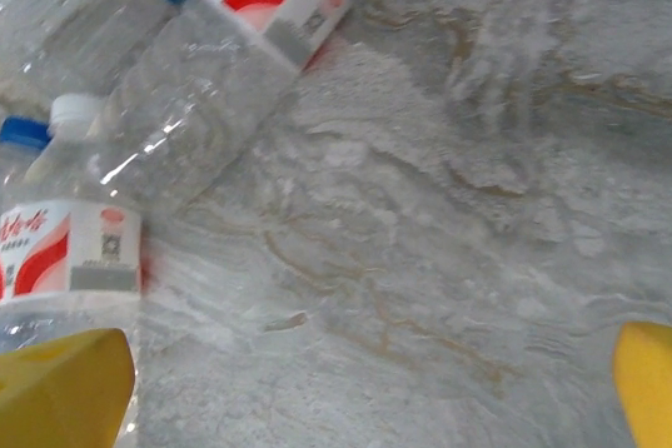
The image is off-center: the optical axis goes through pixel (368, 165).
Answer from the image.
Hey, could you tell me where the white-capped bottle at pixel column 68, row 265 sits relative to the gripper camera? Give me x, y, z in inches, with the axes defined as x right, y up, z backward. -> (-5.8, -1.9, -9.4)
